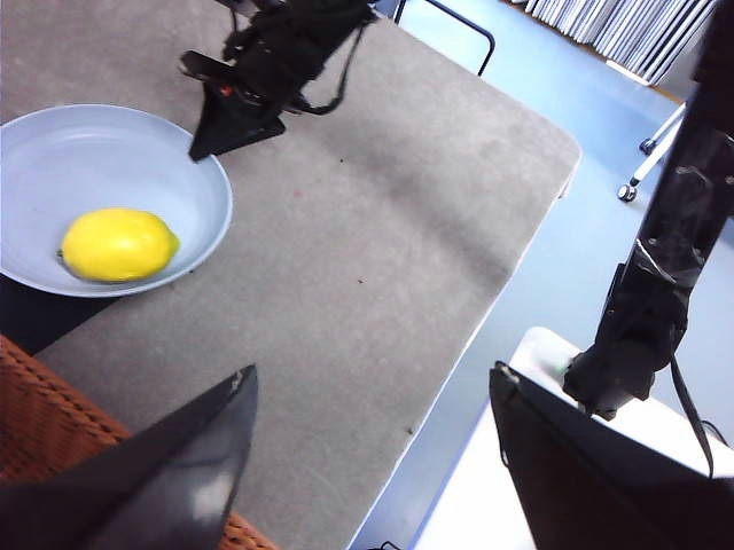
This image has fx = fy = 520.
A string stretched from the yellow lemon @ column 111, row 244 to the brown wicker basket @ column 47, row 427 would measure 15 cm.
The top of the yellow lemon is 6 cm above the table.
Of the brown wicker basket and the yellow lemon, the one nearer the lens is the brown wicker basket.
